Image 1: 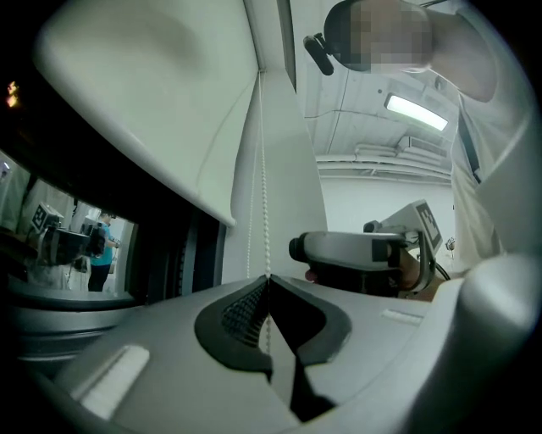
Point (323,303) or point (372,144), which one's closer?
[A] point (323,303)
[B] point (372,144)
A
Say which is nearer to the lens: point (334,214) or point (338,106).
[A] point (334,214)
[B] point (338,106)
B
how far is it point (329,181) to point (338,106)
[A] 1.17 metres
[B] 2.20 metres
A
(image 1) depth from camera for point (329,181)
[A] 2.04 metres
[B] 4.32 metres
A
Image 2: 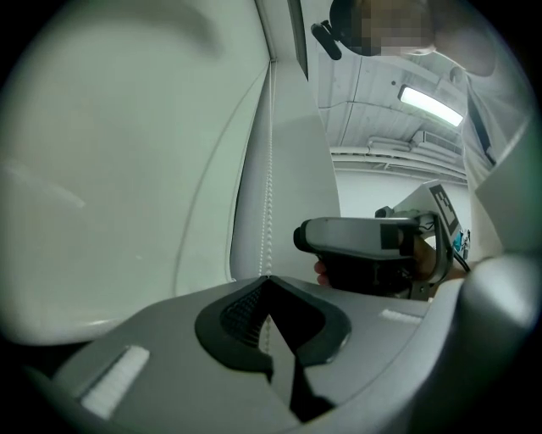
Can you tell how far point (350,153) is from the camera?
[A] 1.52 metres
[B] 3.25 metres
A
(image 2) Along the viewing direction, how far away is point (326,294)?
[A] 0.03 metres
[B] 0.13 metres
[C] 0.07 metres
C
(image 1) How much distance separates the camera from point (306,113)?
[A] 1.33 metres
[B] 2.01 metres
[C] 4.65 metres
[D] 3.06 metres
A
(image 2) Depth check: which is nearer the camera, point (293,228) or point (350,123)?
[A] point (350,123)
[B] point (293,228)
B
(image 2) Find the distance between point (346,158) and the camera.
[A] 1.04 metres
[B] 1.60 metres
B
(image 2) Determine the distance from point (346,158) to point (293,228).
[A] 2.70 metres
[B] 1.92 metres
B
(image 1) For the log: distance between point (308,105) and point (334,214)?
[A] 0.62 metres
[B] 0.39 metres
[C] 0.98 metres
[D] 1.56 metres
D
